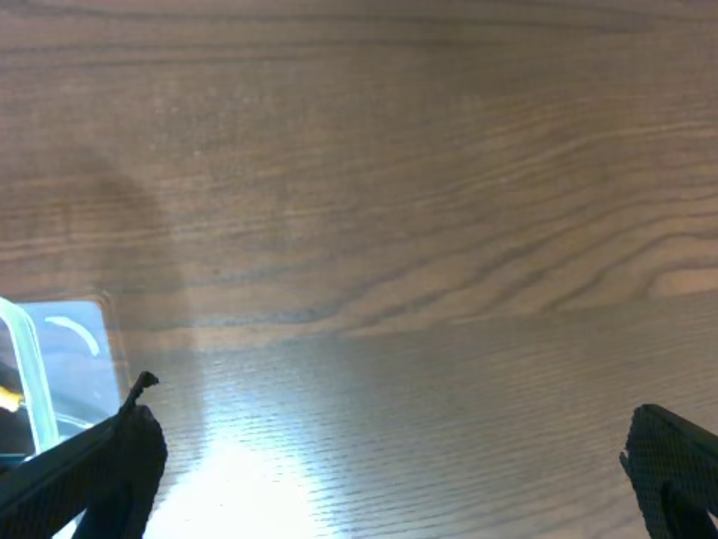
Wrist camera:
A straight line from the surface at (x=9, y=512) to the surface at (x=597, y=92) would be 37.8 cm long.
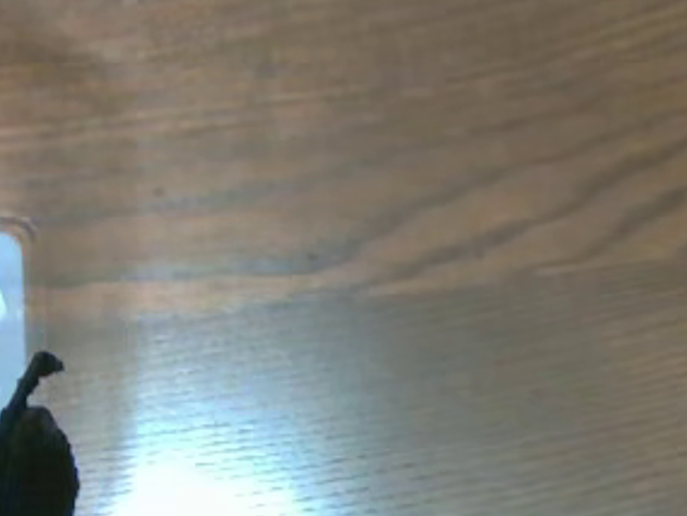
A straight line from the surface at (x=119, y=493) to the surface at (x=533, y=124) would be 23.4 cm long.
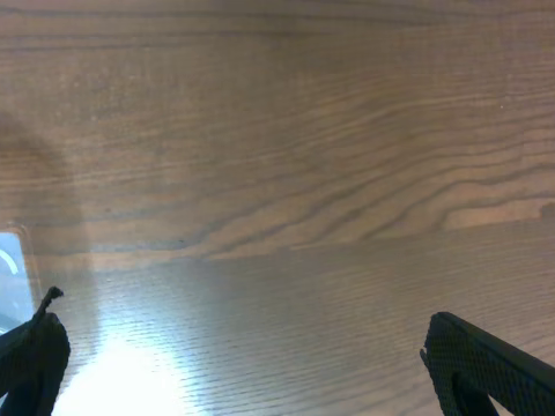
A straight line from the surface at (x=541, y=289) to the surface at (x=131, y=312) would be 39.0 cm long.
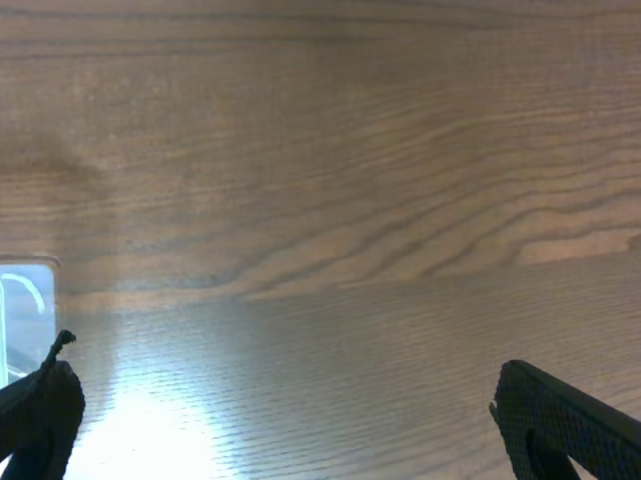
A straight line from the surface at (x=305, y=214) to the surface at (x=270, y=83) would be 10.4 cm long.
